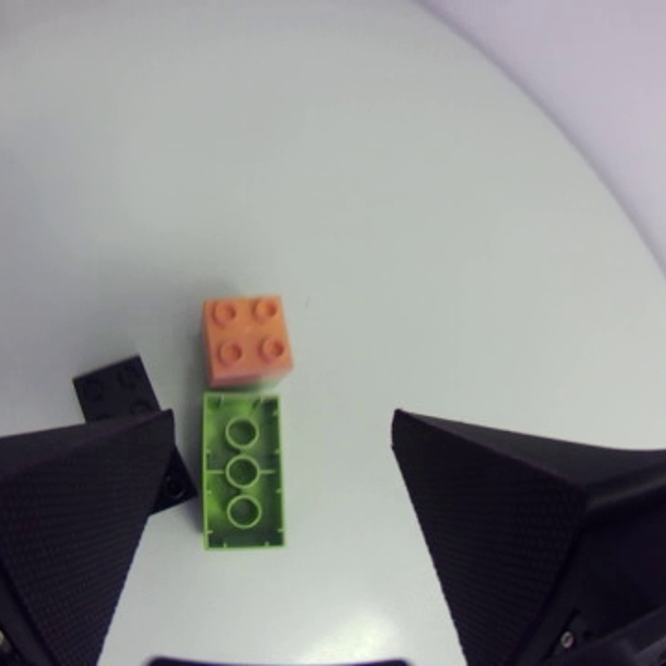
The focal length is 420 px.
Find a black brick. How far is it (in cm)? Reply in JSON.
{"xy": [124, 393], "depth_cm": 15.9}
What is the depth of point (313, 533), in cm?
17.1
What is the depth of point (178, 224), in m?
0.217
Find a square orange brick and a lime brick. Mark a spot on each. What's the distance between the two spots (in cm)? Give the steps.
Square orange brick: pixel (246, 339), depth: about 15.9 cm
Lime brick: pixel (241, 467), depth: about 15.8 cm
Gap across the image: about 5.1 cm
Depth gap = 15.9 - 15.8 = 0.1 cm
Straight-line distance = sqrt(gap across the image^2 + depth gap^2) = sqrt(5.1^2 + 0.1^2) = 5.1 cm
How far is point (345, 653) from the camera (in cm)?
14.9
